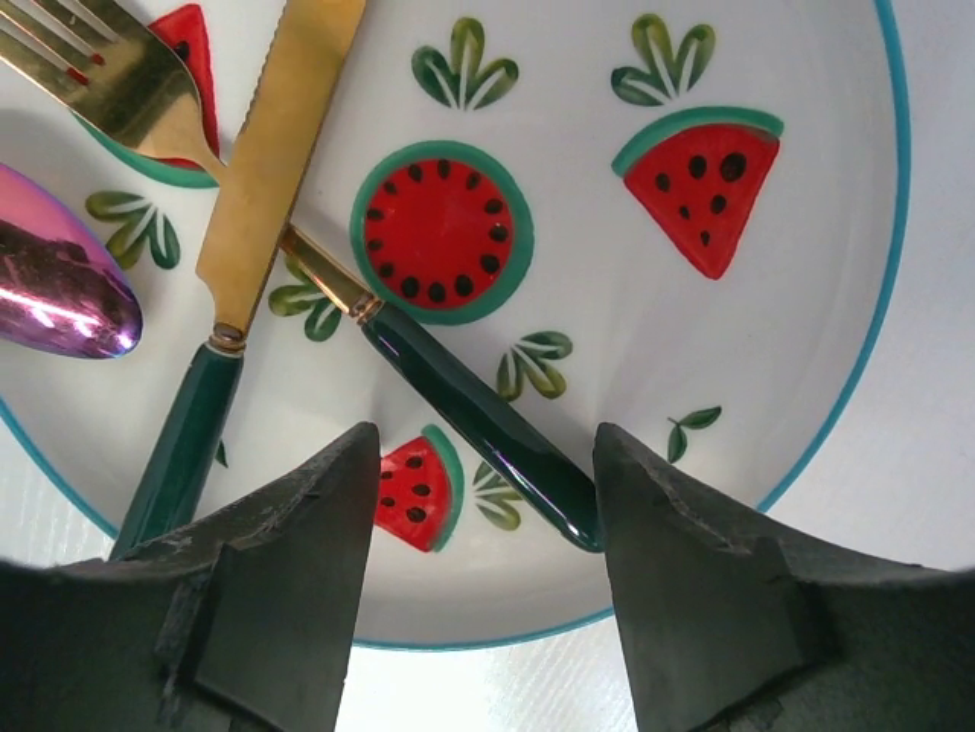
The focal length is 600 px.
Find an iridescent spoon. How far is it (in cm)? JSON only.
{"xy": [69, 304], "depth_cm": 12.6}
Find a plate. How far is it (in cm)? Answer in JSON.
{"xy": [637, 205], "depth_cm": 13.1}
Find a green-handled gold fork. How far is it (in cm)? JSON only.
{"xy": [116, 75], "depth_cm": 11.9}
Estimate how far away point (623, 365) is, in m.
0.144
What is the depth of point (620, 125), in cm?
12.5
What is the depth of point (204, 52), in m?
0.120
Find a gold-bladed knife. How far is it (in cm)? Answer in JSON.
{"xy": [271, 151], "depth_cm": 12.0}
